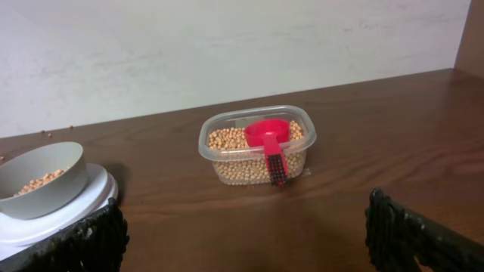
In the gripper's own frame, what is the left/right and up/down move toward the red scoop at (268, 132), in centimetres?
The in-plane displacement from the gripper axis to the red scoop at (268, 132) amounts to 3.8 cm to the right and 6.9 cm down.
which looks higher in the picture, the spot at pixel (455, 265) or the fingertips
In the picture, the fingertips appear higher than the spot at pixel (455, 265).
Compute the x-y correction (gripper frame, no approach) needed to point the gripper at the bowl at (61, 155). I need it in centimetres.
To center the bowl at (61, 155) on the tool axis, the gripper moves 26.8 cm to the left and 10.8 cm down.
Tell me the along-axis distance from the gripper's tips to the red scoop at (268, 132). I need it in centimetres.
In the pointing direction, the distance still to close between the jaws and the red scoop at (268, 132) is 24.4 cm.
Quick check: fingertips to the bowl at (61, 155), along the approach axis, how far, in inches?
The bowl at (61, 155) lies ahead of the gripper tips, along the gripper axis, by 9.6 in.
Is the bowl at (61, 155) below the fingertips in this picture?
No.
